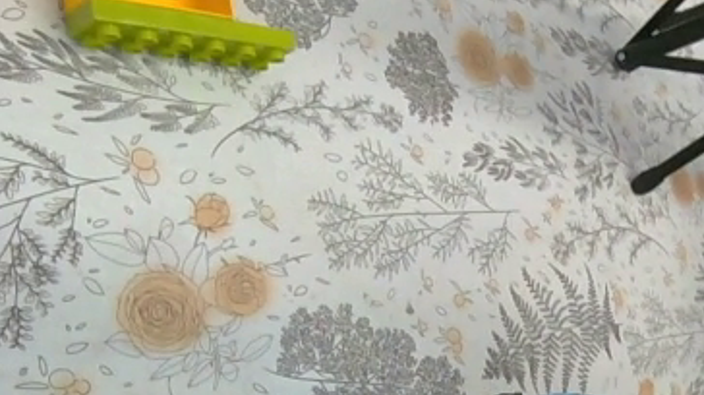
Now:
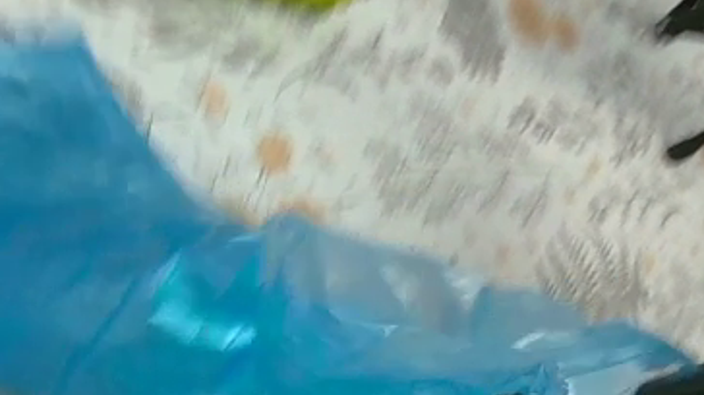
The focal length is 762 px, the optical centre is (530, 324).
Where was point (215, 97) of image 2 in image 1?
[146, 156]
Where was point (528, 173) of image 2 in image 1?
[487, 213]
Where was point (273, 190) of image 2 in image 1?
[213, 247]
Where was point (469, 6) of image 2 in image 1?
[415, 50]
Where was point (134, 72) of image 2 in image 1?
[58, 139]
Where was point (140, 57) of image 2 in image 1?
[64, 120]
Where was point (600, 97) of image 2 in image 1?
[560, 132]
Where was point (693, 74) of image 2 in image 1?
[657, 102]
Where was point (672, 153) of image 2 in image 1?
[639, 183]
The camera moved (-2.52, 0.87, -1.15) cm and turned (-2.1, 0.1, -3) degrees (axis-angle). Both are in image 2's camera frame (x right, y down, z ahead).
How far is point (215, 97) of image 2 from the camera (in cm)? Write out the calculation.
Same point in image 1: (146, 156)
Lens distortion: small
With the camera's turn undone = (146, 156) rotated by (2.1, -0.1, 3) degrees = (151, 106)
Shift in x = 151 - 215 = -64 px
Pixels from centre = 151 - 530 = -379 px
Depth = (focal length * move right - pixels from centre * move ahead) / shift = (762 * (-2.52) - (-379) * (-1.15)) / (-64) = (-1920.24 - 435.85) / (-64) = -2356.09 / (-64) = 36.8 cm
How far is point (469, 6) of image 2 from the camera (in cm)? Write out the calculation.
Same point in image 1: (415, 50)
Lens distortion: small
With the camera's turn undone = (415, 50) rotated by (2.1, -0.1, 3) degrees = (427, 12)
Shift in x = 427 - 469 = -42 px
Pixels from centre = 427 - 530 = -103 px
Depth = (focal length * move right - pixels from centre * move ahead) / shift = (762 * (-2.52) - (-103) * (-1.15)) / (-42) = (-1920.24 - 118.45) / (-42) = -2038.69 / (-42) = 48.5 cm
